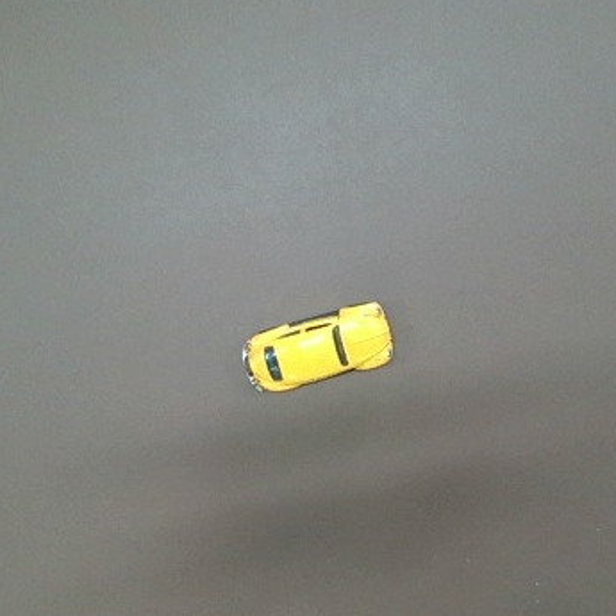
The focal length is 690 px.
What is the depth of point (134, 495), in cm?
54.5
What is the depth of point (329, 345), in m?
0.491
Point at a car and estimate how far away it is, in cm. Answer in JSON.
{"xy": [320, 345], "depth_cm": 49.1}
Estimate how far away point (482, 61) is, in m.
0.478
